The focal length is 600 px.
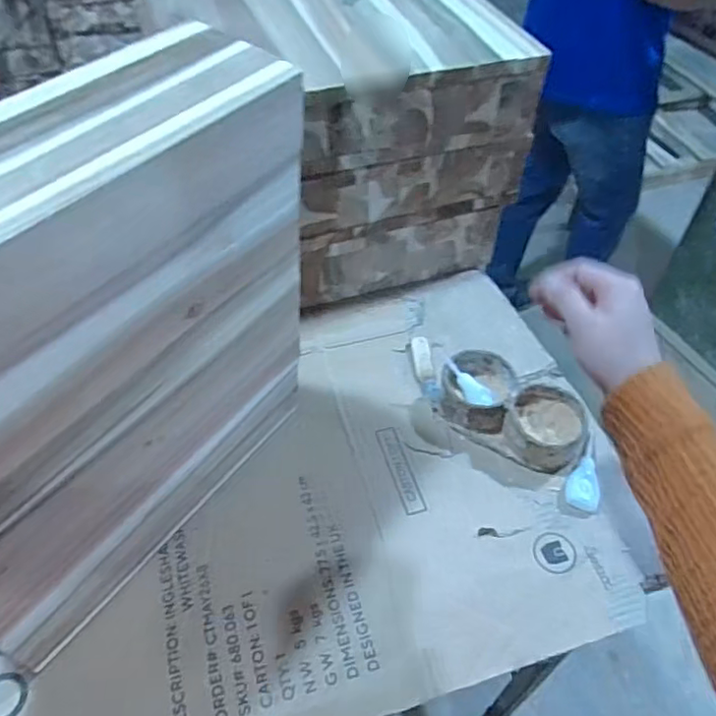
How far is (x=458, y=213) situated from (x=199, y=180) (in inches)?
19.05

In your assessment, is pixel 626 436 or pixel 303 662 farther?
pixel 303 662

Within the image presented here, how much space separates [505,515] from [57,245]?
18.96 inches

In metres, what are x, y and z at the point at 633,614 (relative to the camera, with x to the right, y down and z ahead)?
(0.255, 0.237, 0.555)

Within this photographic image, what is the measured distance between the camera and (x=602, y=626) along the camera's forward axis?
54.7 centimetres

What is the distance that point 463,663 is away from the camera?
0.528m

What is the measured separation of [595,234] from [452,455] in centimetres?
104.0

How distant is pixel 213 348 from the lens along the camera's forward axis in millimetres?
480

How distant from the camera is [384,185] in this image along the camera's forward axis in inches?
27.91

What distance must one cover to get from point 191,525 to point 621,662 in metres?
1.045

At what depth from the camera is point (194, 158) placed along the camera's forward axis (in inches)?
13.83

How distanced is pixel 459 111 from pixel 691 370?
1340mm

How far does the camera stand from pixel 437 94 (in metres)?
0.642

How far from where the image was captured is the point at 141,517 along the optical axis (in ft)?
1.735

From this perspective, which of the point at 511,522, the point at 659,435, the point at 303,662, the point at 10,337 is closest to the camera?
the point at 10,337

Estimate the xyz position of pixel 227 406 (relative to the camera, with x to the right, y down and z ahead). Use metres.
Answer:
(-0.121, 0.045, 0.556)

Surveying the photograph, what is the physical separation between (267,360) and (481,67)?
382 mm

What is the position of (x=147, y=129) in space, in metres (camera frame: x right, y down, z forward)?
(-0.118, -0.128, 0.336)

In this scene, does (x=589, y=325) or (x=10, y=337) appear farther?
(x=589, y=325)

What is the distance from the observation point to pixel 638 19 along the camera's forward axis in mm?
1142

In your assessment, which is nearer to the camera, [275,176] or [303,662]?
[275,176]

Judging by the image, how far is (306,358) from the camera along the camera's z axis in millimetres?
744

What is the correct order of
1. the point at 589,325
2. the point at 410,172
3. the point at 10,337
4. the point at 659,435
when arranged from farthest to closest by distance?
1. the point at 410,172
2. the point at 589,325
3. the point at 659,435
4. the point at 10,337
